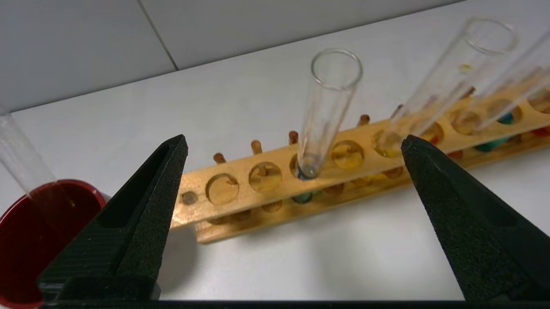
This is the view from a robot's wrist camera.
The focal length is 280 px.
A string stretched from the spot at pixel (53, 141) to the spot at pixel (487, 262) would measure 41.0 centimeters.
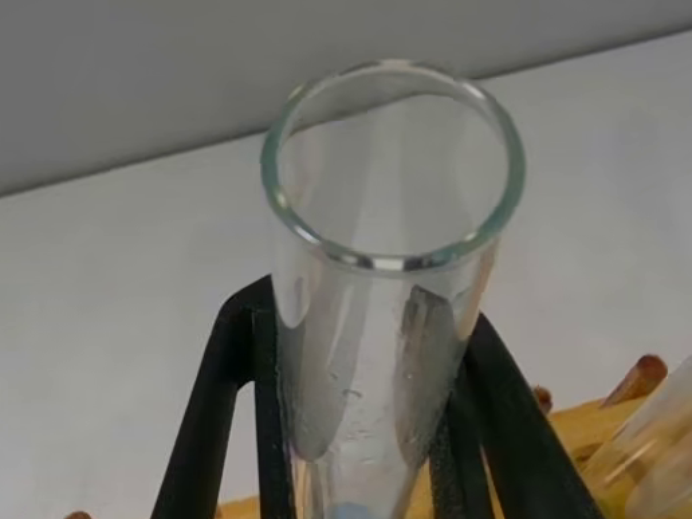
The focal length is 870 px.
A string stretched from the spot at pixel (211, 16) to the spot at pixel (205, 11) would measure 0.3 centimeters.
